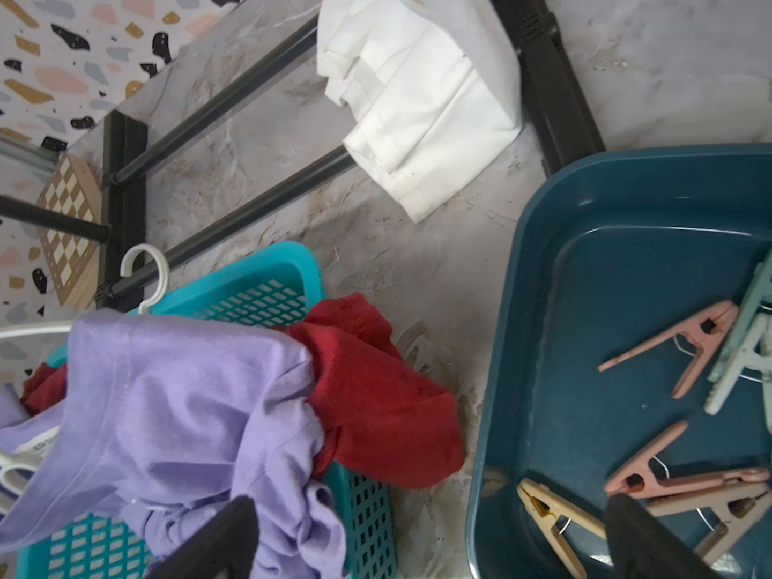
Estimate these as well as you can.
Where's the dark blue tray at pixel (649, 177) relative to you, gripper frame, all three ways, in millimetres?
right: 118 / up: 59 / forward: 145
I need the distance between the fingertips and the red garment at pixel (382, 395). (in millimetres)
93
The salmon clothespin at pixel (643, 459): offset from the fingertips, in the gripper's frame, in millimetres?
right: 120 / down: 77 / forward: 88
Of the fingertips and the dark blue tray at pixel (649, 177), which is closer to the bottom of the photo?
the fingertips
